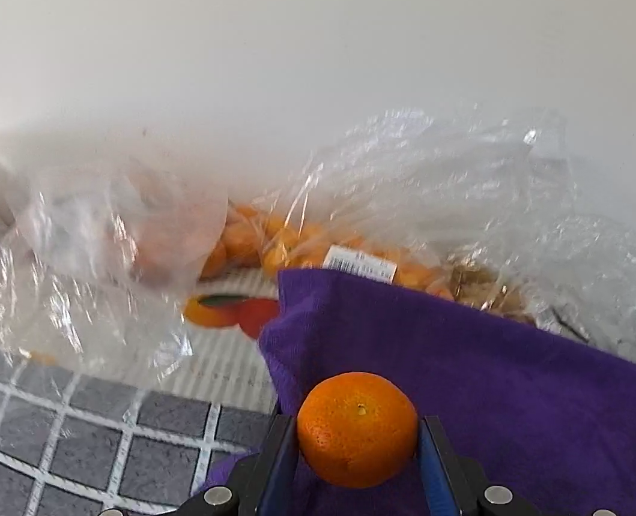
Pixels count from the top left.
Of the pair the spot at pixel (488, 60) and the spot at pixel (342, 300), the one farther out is the spot at pixel (488, 60).
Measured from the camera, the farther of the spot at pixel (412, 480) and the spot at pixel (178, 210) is the spot at pixel (178, 210).
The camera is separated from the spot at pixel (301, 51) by 321mm.
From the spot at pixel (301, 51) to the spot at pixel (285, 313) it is 257mm.
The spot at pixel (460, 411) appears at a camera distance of 205mm.
